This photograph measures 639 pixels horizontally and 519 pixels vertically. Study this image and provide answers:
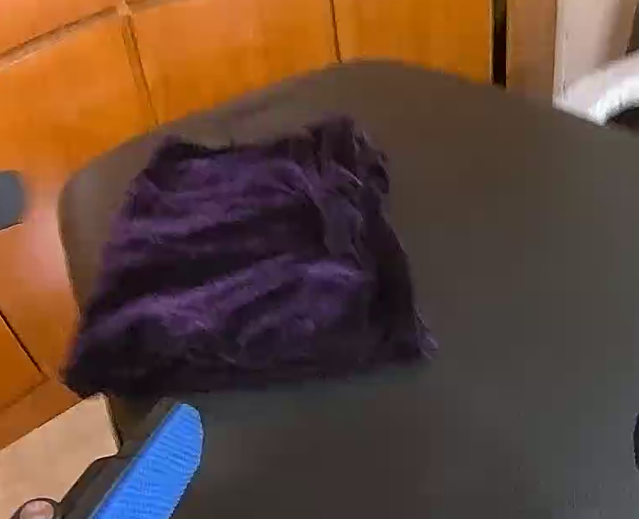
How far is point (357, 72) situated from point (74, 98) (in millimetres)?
411

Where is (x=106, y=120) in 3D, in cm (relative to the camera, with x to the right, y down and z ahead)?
(-32.6, -20.0, 71.9)

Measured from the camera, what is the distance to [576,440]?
0.21 metres

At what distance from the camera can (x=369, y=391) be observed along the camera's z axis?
266mm

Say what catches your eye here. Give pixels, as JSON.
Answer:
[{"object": "garment", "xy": [248, 265]}]

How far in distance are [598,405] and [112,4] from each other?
2.426ft

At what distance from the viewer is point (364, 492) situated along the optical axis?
0.726ft

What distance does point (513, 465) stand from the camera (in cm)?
21.2

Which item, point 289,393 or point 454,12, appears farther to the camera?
point 454,12

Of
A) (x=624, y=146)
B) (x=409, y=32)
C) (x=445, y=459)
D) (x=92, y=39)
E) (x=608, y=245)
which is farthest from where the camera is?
(x=409, y=32)

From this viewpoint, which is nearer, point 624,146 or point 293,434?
point 293,434

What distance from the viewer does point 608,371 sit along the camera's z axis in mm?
237

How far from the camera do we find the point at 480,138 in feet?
1.50

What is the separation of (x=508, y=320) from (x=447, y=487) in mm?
111

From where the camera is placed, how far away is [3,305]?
2.494 ft

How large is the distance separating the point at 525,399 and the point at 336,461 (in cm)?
9.7

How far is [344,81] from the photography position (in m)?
0.65

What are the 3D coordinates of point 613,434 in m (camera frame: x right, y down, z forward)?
(0.135, 0.085, 0.208)
